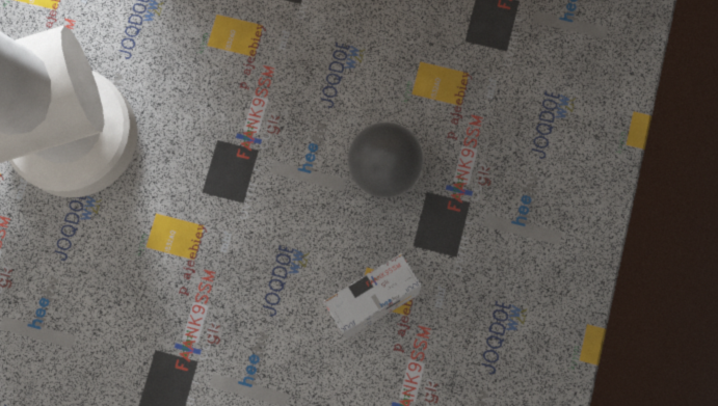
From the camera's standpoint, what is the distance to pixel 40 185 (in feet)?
2.595

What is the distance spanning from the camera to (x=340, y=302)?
28.00 inches

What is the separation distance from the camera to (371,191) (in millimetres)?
773

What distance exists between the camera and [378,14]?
0.846 m

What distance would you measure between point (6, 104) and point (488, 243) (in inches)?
16.20

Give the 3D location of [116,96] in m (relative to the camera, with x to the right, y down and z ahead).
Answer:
(-0.212, -0.094, 0.803)

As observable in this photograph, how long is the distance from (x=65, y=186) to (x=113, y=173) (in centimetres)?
4.2

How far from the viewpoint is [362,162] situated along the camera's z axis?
760 mm

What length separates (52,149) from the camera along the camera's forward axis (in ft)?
2.448

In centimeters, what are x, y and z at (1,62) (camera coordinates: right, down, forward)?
(-22.5, -8.8, 57.5)

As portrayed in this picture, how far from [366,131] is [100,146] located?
9.14 inches

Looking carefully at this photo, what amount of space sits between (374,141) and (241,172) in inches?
5.35

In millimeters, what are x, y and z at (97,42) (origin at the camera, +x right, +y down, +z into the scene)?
(-243, -150, 850)

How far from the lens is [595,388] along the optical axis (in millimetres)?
1283

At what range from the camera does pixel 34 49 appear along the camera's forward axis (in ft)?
2.232

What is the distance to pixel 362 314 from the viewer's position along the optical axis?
70.9 cm
